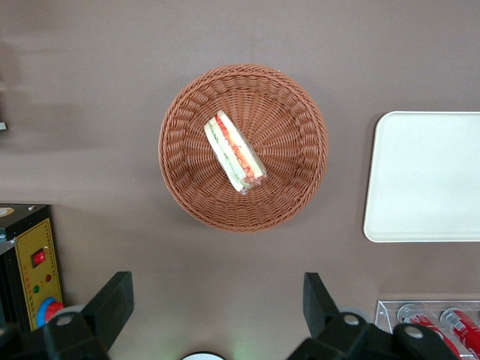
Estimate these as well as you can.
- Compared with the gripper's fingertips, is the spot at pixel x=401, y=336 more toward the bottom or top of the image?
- Bottom
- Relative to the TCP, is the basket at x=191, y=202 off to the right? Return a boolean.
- False
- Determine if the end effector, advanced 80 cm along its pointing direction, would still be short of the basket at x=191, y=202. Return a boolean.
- False
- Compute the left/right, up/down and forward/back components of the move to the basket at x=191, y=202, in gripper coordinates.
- 7.9 cm left / 4.4 cm down / 37.1 cm forward
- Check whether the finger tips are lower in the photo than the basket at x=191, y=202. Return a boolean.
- True
